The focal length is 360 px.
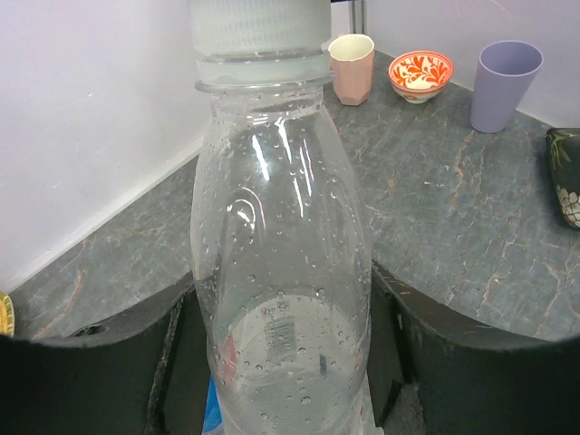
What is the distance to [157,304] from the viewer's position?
93mm

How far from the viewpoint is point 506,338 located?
0.068 metres

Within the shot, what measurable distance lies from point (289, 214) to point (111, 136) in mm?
633

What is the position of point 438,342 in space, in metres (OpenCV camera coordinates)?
(0.027, 0.023, 0.067)

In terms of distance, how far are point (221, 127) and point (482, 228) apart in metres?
0.533

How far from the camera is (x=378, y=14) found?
0.792m

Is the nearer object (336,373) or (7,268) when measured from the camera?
(336,373)

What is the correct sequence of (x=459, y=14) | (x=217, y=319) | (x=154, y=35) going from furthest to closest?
(x=459, y=14) > (x=154, y=35) > (x=217, y=319)

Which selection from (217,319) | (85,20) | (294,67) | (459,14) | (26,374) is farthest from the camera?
(459,14)

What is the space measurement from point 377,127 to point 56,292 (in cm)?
64.3

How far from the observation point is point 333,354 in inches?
3.68

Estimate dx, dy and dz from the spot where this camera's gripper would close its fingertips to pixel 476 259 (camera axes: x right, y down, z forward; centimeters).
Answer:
(25.9, 4.0, 35.3)

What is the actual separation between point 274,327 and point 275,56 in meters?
0.062

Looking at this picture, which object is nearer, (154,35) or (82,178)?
(154,35)

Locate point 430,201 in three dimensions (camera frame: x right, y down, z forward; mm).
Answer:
(215, -27, 566)

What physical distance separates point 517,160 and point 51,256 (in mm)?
832

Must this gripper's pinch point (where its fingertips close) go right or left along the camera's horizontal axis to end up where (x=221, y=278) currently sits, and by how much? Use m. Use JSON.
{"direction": "left", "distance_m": 0.017}

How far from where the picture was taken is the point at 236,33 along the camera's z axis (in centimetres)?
6.8

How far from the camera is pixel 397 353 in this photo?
0.090 metres

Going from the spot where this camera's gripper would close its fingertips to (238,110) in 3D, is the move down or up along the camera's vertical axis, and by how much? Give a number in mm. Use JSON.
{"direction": "up", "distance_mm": 43}

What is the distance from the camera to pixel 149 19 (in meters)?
0.549

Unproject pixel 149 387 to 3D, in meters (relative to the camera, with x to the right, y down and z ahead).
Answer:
(-0.028, 0.033, 0.068)

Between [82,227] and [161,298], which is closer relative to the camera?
[161,298]

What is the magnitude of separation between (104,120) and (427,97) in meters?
0.573

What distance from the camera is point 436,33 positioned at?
2.345 feet

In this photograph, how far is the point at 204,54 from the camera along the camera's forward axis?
73mm

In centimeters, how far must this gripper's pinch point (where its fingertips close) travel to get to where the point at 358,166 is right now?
50.6
